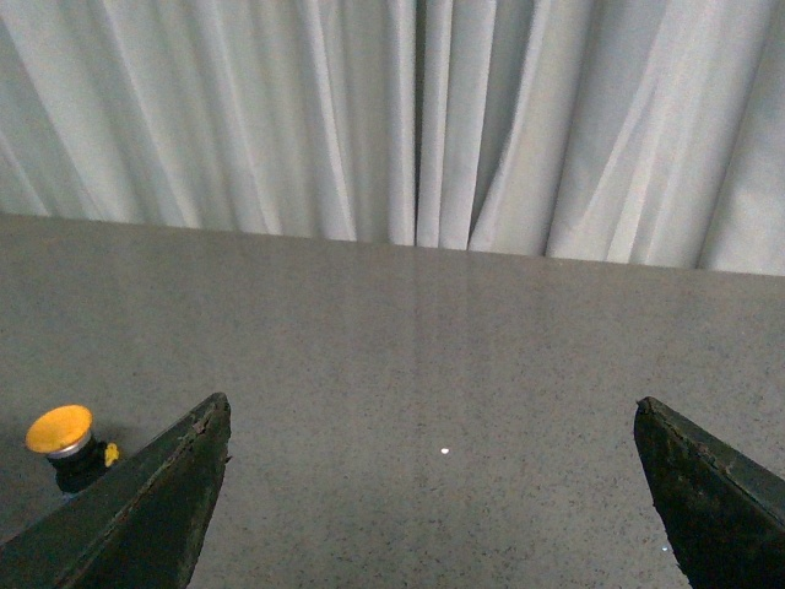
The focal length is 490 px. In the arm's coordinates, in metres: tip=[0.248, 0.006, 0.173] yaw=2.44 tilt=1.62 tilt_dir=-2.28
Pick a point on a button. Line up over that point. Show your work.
Button: pixel (63, 443)
Spot straight below the gripper: below the picture
Error right in the picture ≈ -0.224 m
Error up in the picture ≈ 0.155 m
Picture right, in the arm's axes = (cos(yaw), sin(yaw)) = (cos(2.44), sin(2.44)) = (-0.764, 0.645)
Picture up, in the arm's axes = (-sin(yaw), cos(yaw)) = (-0.645, -0.764)
Move = error right × picture right + error up × picture up = -0.224 × (-0.764, 0.645) + 0.155 × (-0.645, -0.764) = (0.071, -0.263) m
Target = tip + move = (0.248, 0.006) + (0.071, -0.263) = (0.319, -0.257) m
Distance to move = √(0.071² + (-0.263)²) = 0.272 m
Already lined up (within 0.02 m)? 0.272 ≥ 0.02, so no
